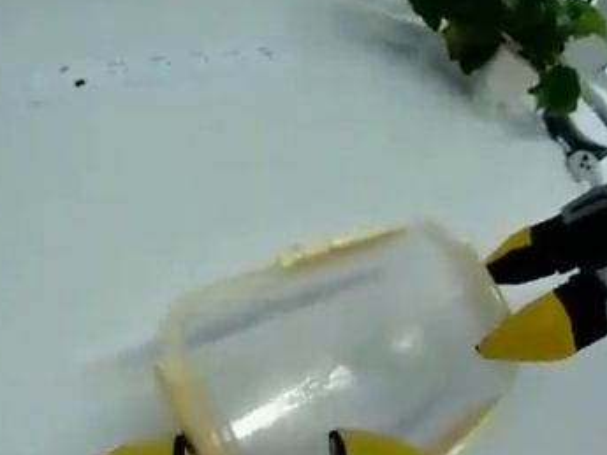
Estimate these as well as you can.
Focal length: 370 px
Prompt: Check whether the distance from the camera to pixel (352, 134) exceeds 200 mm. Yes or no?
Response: yes

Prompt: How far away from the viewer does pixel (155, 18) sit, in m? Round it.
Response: 0.38 m

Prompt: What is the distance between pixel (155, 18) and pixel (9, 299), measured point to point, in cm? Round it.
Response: 37 cm

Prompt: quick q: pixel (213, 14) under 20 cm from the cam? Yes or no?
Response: no

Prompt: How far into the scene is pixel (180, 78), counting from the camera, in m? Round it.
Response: 0.32 m

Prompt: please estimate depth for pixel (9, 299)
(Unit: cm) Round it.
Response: 16 cm

